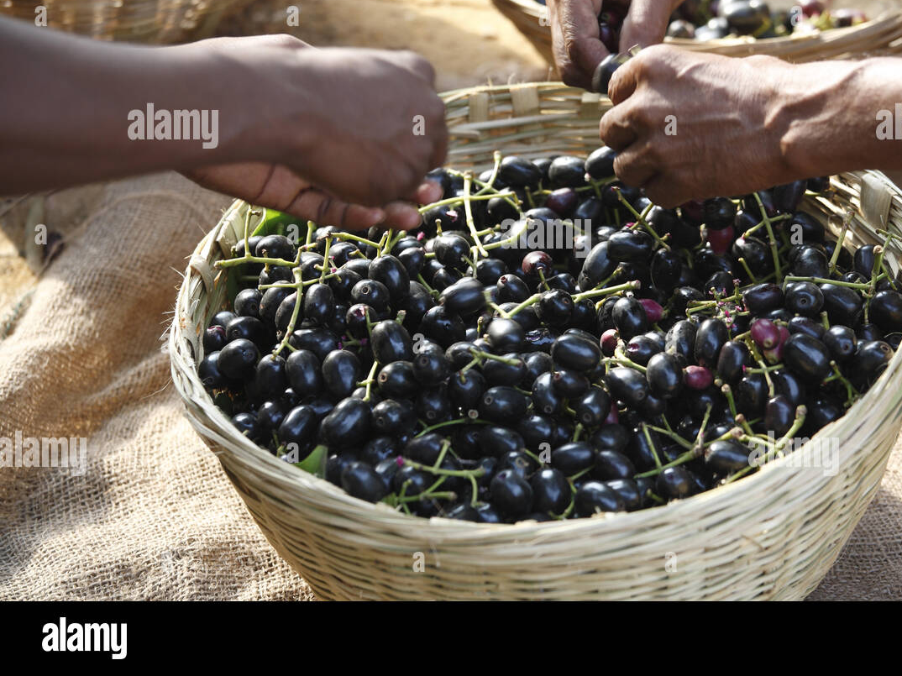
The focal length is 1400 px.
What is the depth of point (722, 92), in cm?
71.7
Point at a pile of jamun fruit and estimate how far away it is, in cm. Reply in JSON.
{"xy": [547, 344], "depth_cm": 73.4}
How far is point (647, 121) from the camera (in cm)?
72.9
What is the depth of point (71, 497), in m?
0.892
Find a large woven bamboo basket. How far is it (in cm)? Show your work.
Location: (600, 548)
Endpoints: (224, 466), (901, 411)
Apparent span = √((901 - 224)² + (466 - 411)²) = 679 px
True span ≈ 32.1 cm
Distance from the camera = focal length × true span / apparent span = 1400 × 32.1 / 679 = 66.2 cm
